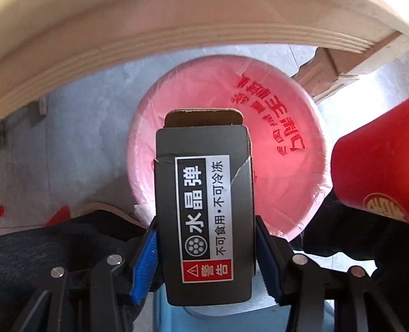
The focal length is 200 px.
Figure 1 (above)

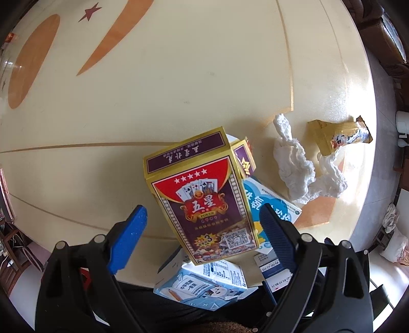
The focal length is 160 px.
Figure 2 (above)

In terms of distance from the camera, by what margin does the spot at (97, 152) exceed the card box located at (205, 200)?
3.0 cm
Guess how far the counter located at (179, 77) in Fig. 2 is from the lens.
12.2 cm
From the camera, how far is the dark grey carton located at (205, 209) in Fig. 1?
10.2 cm
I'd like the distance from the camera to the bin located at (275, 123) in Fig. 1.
33.2 cm
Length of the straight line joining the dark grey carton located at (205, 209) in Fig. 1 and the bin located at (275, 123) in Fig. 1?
27.7 cm
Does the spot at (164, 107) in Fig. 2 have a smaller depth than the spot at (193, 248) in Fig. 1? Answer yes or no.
no
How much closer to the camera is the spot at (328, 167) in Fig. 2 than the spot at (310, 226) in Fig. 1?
24.9 cm
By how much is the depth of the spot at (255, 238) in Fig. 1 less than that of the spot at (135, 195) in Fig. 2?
4.1 cm
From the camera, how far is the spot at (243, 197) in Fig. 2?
10.2 cm
